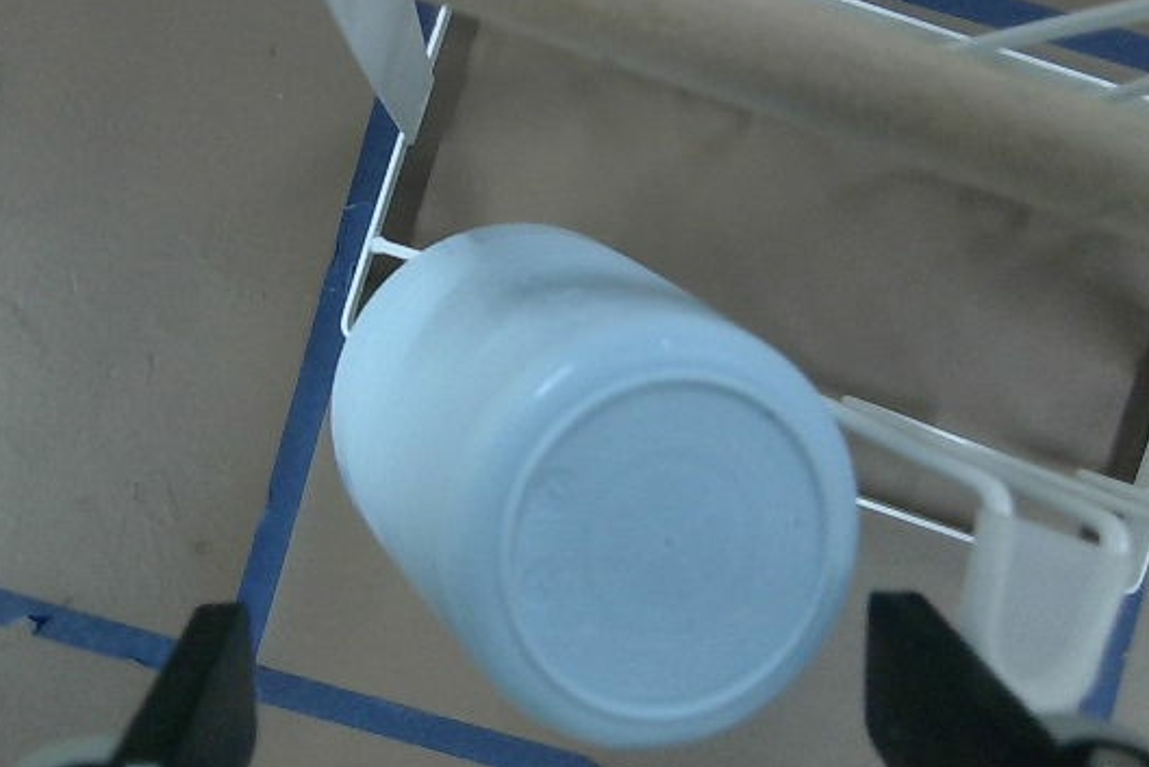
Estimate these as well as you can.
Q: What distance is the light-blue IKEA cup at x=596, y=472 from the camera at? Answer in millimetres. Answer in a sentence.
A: In camera coordinates, the light-blue IKEA cup at x=596, y=472 has a depth of 127 millimetres.
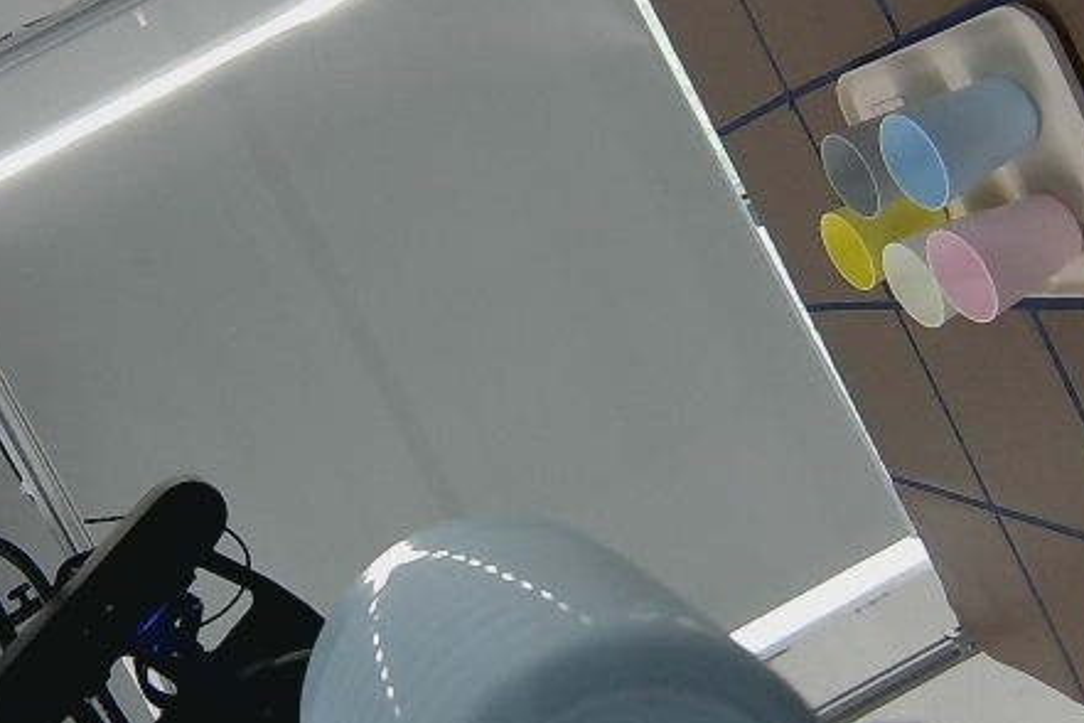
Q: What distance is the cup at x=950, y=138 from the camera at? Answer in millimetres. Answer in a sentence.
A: In camera coordinates, the cup at x=950, y=138 has a depth of 791 millimetres.
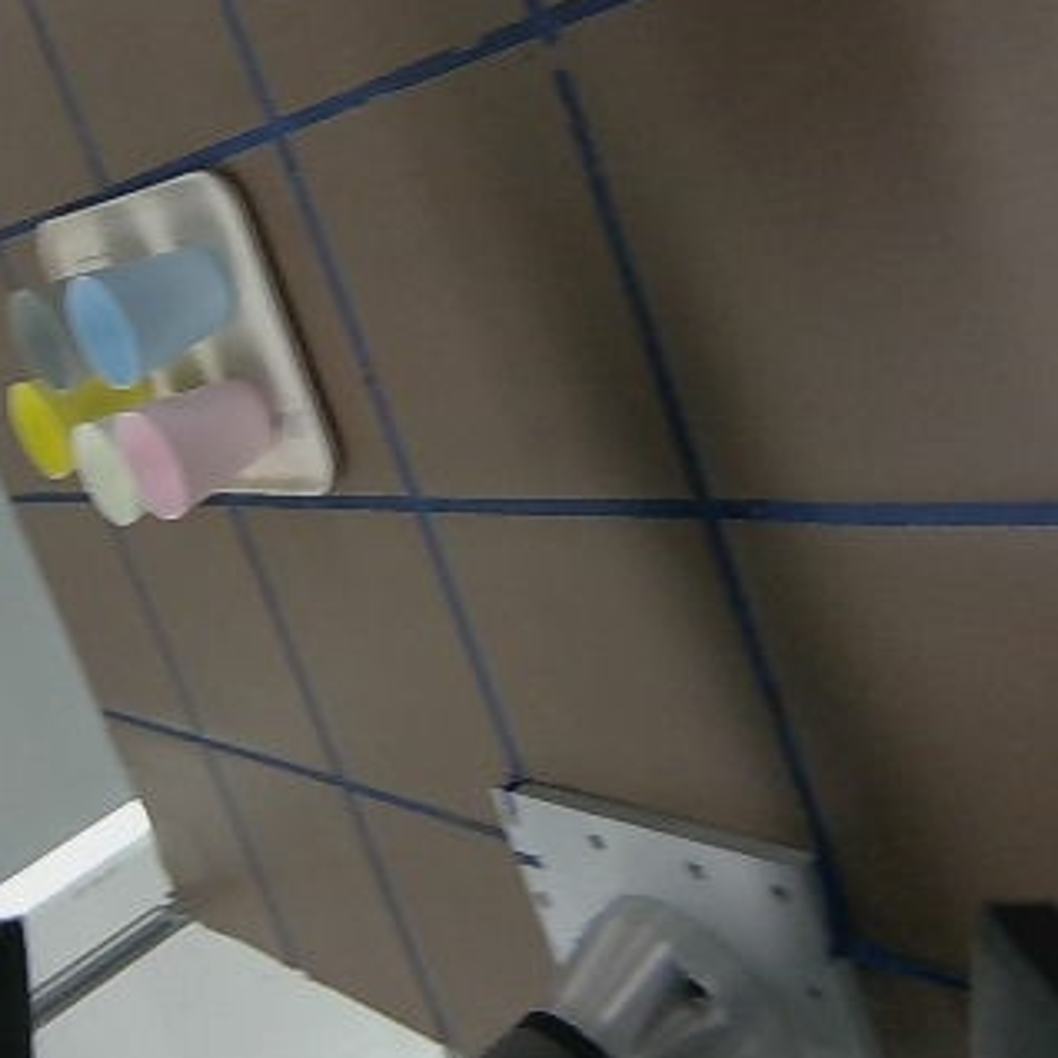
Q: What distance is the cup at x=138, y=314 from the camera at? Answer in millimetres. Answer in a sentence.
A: In camera coordinates, the cup at x=138, y=314 has a depth of 953 millimetres.
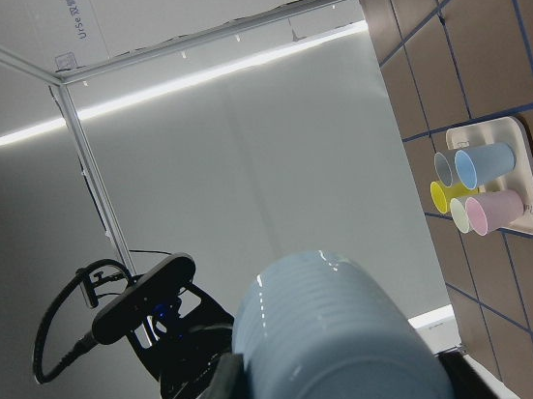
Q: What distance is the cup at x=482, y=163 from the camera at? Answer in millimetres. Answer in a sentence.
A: In camera coordinates, the cup at x=482, y=163 has a depth of 802 millimetres.
